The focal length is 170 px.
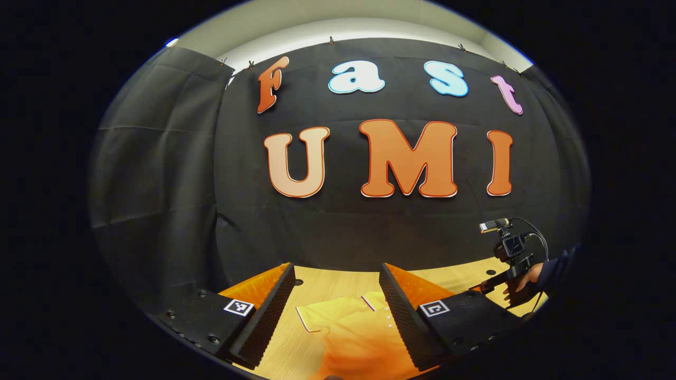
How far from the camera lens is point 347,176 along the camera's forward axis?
2.128ft

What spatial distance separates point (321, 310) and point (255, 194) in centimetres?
65.2

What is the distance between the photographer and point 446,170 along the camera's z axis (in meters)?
0.538

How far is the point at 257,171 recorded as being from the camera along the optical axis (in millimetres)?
757

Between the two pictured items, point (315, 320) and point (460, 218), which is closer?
point (315, 320)

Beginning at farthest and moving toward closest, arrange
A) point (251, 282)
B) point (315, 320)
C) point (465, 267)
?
point (465, 267) → point (315, 320) → point (251, 282)

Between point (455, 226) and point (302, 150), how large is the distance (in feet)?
2.456

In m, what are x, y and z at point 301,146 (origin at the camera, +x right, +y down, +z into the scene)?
(-0.154, -0.225, 0.678)

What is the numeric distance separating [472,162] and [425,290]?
2.181 ft

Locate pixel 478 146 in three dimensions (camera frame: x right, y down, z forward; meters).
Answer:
(0.568, -0.216, 0.485)

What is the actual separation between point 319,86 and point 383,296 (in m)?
1.014

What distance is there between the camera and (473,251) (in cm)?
56.8

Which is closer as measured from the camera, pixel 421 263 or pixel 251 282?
pixel 251 282

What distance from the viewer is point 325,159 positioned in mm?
661

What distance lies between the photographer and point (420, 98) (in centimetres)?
51.3

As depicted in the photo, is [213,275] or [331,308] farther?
[213,275]

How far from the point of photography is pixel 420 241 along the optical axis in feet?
2.058

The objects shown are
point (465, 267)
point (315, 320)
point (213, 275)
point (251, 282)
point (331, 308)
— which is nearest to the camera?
point (251, 282)

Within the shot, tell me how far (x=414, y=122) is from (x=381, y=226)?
1.598ft

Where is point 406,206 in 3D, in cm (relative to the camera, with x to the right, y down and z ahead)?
(26.3, 5.4, 61.5)

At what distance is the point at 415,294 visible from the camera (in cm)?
9.2

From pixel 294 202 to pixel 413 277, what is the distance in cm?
67.3

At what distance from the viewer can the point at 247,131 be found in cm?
73.3
